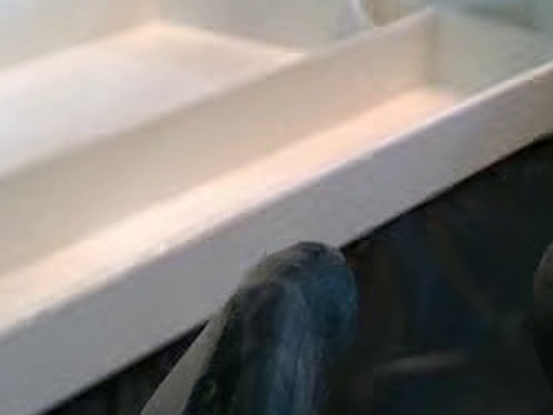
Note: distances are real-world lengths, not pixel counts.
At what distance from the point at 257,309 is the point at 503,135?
149 mm

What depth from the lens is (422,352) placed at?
0.559ft

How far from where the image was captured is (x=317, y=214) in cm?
17.4

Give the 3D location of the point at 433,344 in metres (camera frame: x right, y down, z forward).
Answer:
(0.041, 0.036, 0.172)

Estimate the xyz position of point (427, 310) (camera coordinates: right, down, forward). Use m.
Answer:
(0.040, 0.028, 0.177)

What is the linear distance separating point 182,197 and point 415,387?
81 mm

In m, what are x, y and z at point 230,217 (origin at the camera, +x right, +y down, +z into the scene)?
(-0.010, 0.002, 0.158)

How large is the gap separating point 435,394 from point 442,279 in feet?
0.108

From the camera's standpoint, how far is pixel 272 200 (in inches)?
6.40

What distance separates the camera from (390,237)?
19.4 cm

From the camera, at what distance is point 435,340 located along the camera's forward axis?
172 mm

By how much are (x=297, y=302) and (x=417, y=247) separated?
0.118m

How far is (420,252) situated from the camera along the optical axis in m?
0.190

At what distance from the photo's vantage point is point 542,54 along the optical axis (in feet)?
0.687

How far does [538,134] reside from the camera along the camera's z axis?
8.35 inches

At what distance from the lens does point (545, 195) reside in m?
0.203

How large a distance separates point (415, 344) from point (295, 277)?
0.098 metres
